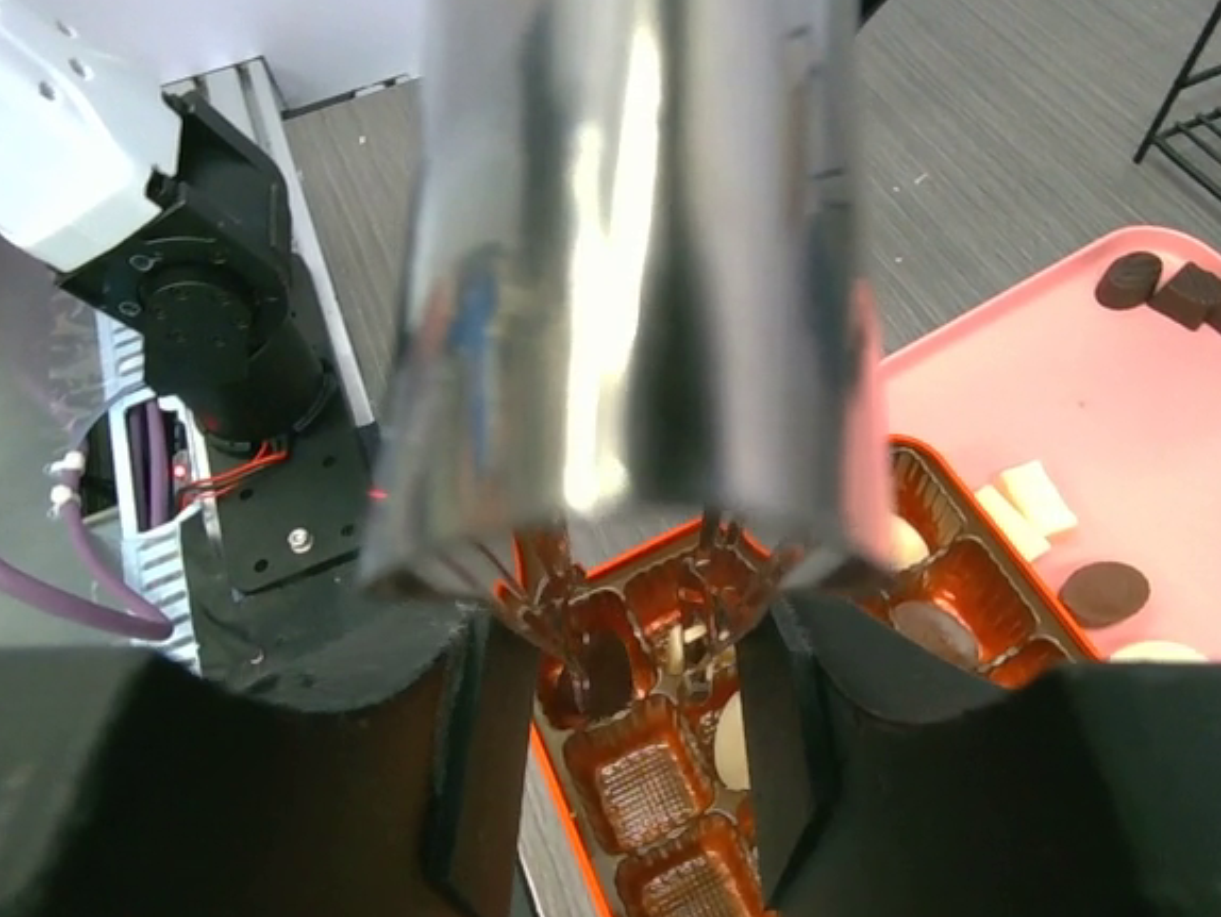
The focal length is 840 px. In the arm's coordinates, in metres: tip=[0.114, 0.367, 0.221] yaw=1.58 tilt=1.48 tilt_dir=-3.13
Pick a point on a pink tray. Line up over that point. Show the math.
Pink tray: pixel (1183, 443)
Where the gripper would land: (683, 783)
Error right in the picture ≈ 0.230 m
Error up in the picture ≈ 0.143 m
Picture right, in the arm's axes = (cos(yaw), sin(yaw)) = (cos(1.58), sin(1.58)) = (-0.009, 1.000)
Picture up, in the arm's axes = (-sin(yaw), cos(yaw)) = (-1.000, -0.009)
Move = error right · picture right + error up · picture up = 0.230 · (-0.009, 1.000) + 0.143 · (-1.000, -0.009) = (-0.145, 0.229) m
Target = tip + move = (0.114, 0.367) + (-0.145, 0.229) = (-0.031, 0.596) m
Length of the move = √((-0.145)² + 0.229²) = 0.271 m
Lined up before moving (within 0.02 m)? 0.271 ≥ 0.02, so no
